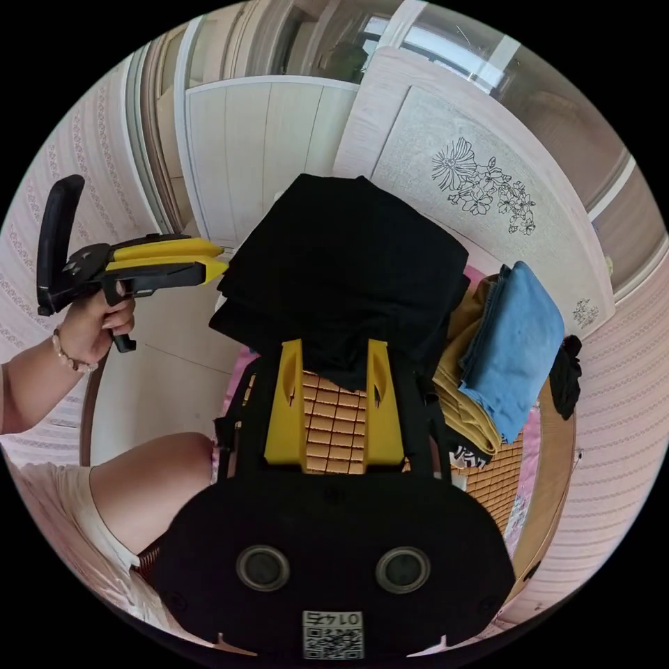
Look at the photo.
* **point x=316, y=484 distance from lens:** 0.047 metres
* **depth of point x=379, y=493:** 0.044 metres
* **point x=379, y=493 to point x=414, y=489 straight line:** 0.010 metres
* **true distance point x=246, y=503 to point x=316, y=484:** 0.021 metres
* **depth reading for point x=378, y=520:** 0.038 metres
* **viewer distance to point x=414, y=489:** 0.045 metres
